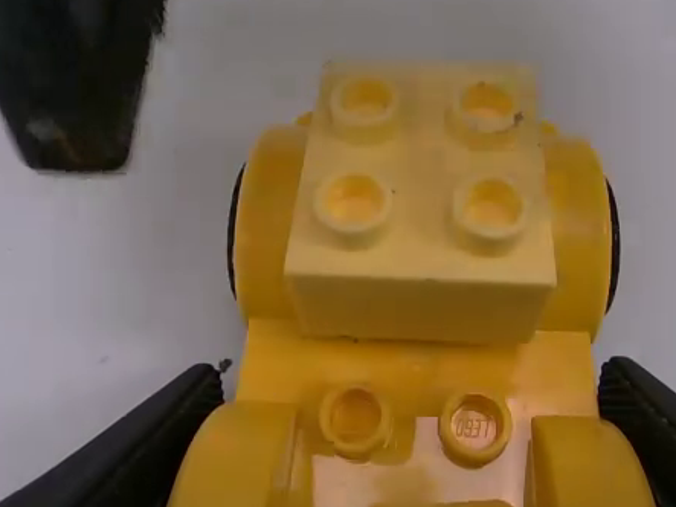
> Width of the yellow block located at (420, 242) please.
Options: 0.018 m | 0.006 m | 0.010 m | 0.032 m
0.032 m
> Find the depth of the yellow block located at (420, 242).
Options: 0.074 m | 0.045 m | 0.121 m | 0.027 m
0.074 m
